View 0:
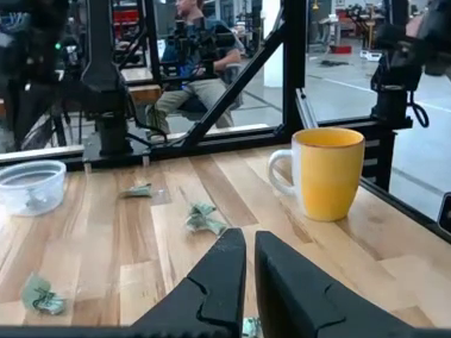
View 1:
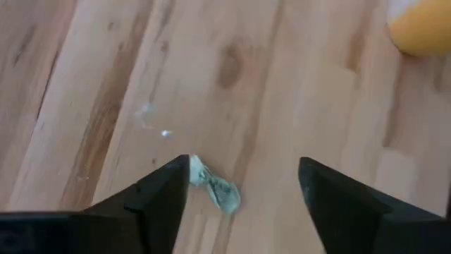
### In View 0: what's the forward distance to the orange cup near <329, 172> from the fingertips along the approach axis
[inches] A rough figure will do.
13 in

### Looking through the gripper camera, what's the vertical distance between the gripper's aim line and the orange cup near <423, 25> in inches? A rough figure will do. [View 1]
up: 3 in

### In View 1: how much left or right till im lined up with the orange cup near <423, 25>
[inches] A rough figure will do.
right: 6 in

